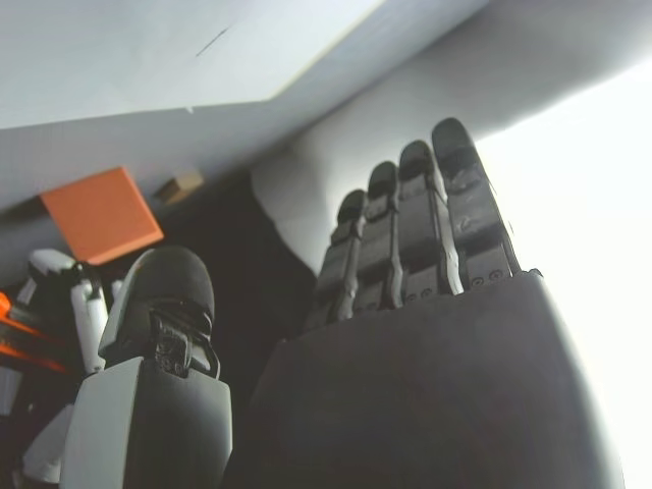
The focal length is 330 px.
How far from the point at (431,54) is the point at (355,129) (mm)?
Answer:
111mm
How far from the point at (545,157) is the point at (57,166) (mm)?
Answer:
394mm
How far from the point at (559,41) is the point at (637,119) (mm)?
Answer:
95mm
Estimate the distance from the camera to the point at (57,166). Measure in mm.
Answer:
208mm
